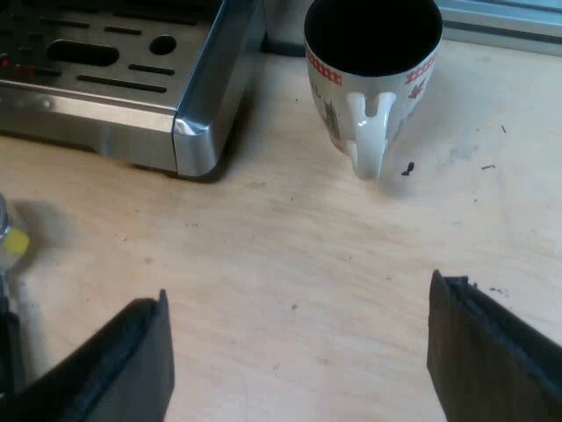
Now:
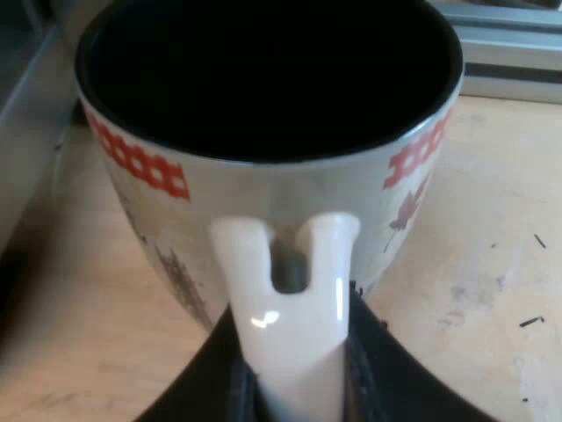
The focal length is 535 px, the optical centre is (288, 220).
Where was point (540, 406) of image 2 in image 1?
[482, 203]
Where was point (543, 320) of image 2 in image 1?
[494, 167]
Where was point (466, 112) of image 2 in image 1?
[480, 55]
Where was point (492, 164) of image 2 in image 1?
[487, 86]
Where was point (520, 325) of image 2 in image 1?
[481, 168]
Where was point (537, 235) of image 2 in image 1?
[503, 125]
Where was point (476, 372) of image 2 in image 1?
[454, 187]
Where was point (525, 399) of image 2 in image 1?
[475, 200]
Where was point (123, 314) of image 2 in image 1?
[285, 151]
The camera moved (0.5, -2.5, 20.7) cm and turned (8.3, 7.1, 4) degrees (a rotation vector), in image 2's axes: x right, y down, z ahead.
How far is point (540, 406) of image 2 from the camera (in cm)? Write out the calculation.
Match in image 1: (482, 203)
Lens distortion: small
Without the rotation = (482, 203) rotated by (-8.3, -7.1, -4) degrees = (412, 269)
Parallax in y = 269 - 406 = -137 px
Pixels from centre = 269 - 220 = 49 px
Depth = (focal length * move down - pixels from centre * move ahead) / parallax = (535 * (-2.5) - 49 * 20.7) / (-137) = (-1337.5 - 1014.3) / (-137) = -2351.8 / (-137) = 17.2 cm
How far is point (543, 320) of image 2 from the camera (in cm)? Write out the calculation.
Match in image 1: (494, 167)
Lens distortion: small
Without the rotation = (494, 167) rotated by (-8.3, -7.1, -4) degrees = (419, 234)
Parallax in x = 419 - 543 = -124 px
Pixels from centre = 419 - 288 = 131 px
Depth = (focal length * move right - pixels from centre * move ahead) / parallax = (535 * 0.5 - 131 * 20.7) / (-124) = (267.5 - 2711.7) / (-124) = -2444.2 / (-124) = 19.7 cm
